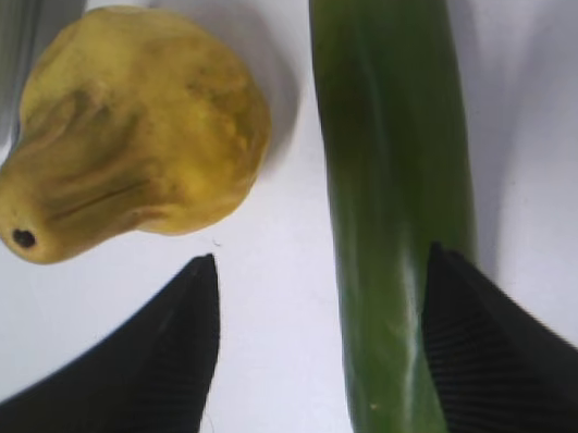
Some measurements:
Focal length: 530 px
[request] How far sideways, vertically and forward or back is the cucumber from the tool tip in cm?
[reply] 2 right; 3 up; 3 forward
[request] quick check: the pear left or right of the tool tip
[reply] left
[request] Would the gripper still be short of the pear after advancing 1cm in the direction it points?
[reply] yes
